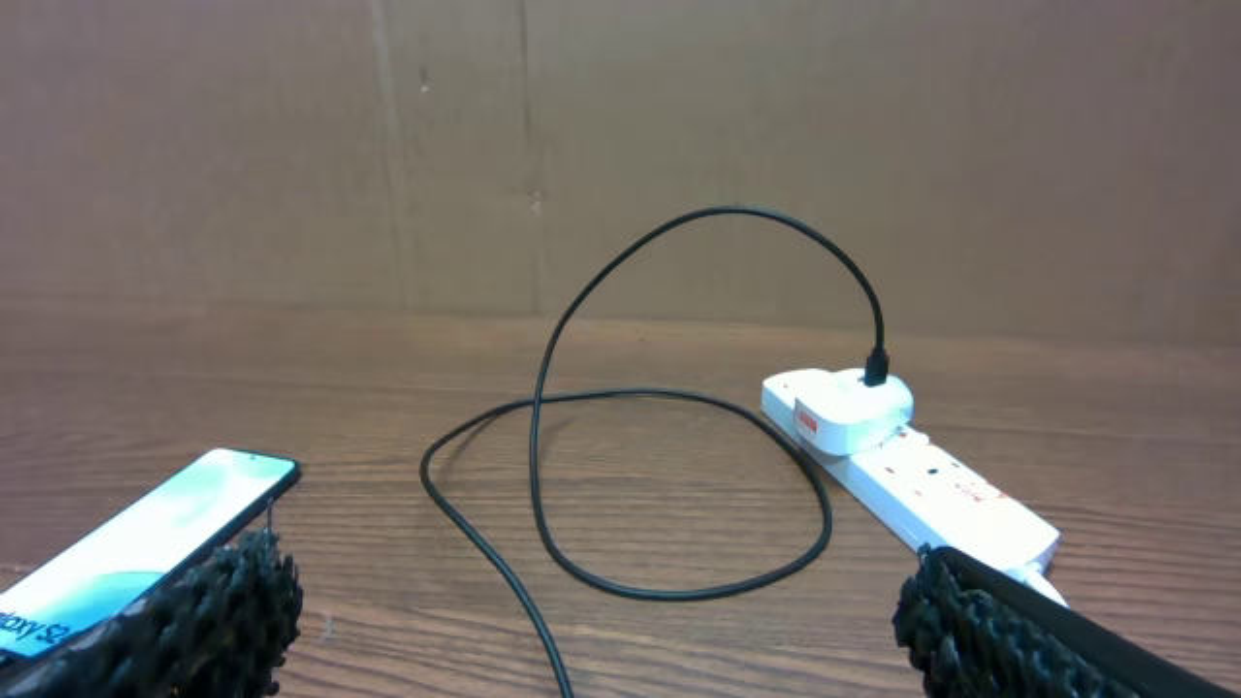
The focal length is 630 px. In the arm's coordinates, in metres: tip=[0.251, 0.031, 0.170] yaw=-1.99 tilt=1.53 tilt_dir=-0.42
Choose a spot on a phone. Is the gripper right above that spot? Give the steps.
Phone: at (158, 539)
Spot straight below the gripper: below the image
Gap right in the image ~ -0.263 m
Gap up in the image ~ 0.196 m
Image right, in the arm's axes = (cos(yaw), sin(yaw)) = (cos(-1.99), sin(-1.99)) = (-0.407, -0.913)
Image up, in the arm's axes = (-sin(yaw), cos(yaw)) = (0.913, -0.407)
Move = gap right * image right + gap up * image up = -0.263 * (-0.407, -0.913) + 0.196 * (0.913, -0.407) = (0.286, 0.160) m
Target = tip + move = (0.251, 0.031) + (0.286, 0.160) = (0.537, 0.191) m
Length of the move = sqrt(0.286**2 + 0.160**2) = 0.328 m
Lined up (within 0.02 m)? 0.328 >= 0.02, so no
